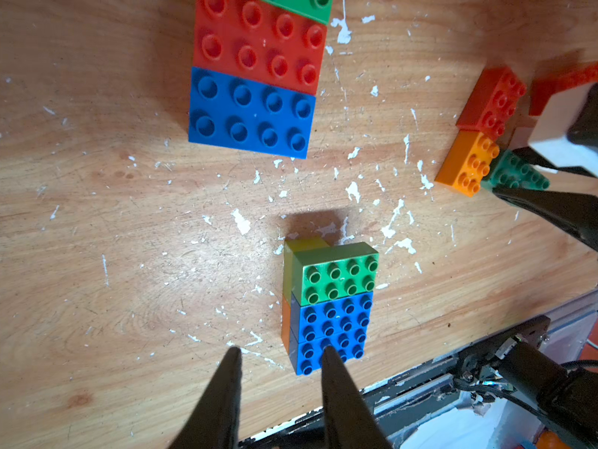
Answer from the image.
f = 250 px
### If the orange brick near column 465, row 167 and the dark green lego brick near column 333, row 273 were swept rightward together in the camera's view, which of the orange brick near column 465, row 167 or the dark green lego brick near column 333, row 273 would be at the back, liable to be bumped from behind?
the dark green lego brick

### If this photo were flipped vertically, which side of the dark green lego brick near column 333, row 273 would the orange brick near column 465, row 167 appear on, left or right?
right

